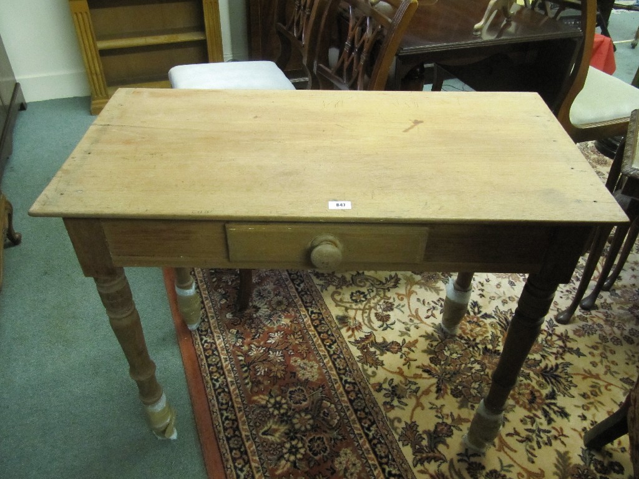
- distance camera the wooden table located at x=293, y=187
- 4.0 ft
- how far away is the table apron located at x=356, y=245 from the camera in this shot
- 4.0 ft
- For the log: distance between the table drawer located at x=326, y=244 and the wooden table located at x=293, y=187?
- 0.4 ft
- How far from the camera would you say the table drawer located at x=326, y=244 is?
- 4.0 ft
- Is the surface at x=462, y=178 less than 2 ft out from the lens?
- no
